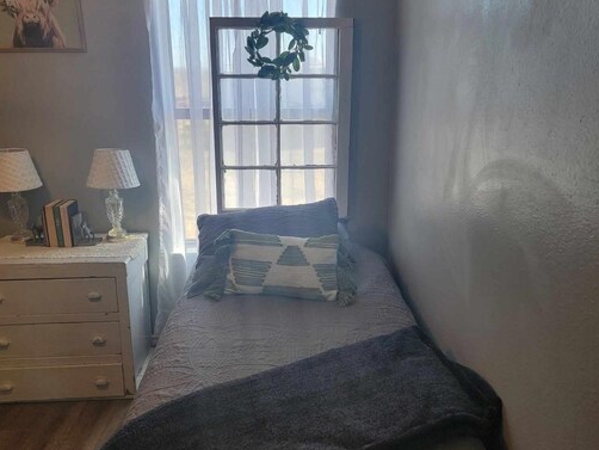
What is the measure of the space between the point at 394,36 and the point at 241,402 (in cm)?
194

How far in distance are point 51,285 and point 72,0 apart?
1.40m

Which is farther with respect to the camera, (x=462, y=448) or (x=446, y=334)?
(x=446, y=334)

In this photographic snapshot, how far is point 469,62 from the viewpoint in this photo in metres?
1.45

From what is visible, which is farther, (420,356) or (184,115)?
(184,115)

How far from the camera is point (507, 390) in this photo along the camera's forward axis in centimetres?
124

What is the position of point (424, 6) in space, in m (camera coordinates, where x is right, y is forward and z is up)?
(0.51, 1.97, 0.89)

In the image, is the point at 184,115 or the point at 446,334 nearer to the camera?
the point at 446,334

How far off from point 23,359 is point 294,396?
161 cm

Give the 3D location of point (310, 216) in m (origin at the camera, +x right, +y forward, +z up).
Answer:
(0.05, 2.38, 0.04)

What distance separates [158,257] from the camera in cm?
275

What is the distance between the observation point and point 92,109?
2.55 meters

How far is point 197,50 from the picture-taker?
2.46 meters

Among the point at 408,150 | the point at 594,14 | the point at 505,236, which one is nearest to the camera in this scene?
the point at 594,14

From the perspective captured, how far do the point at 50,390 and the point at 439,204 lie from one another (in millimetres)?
1991

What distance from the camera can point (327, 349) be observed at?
1675mm

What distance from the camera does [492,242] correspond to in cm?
130

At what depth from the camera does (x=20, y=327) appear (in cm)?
230

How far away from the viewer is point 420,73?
2041 mm

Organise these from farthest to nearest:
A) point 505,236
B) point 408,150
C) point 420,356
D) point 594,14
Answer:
point 408,150
point 420,356
point 505,236
point 594,14

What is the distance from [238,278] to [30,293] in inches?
39.4

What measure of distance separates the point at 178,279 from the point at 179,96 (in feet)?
3.30

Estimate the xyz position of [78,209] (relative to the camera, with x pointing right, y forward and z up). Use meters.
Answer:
(-1.16, 2.56, 0.08)
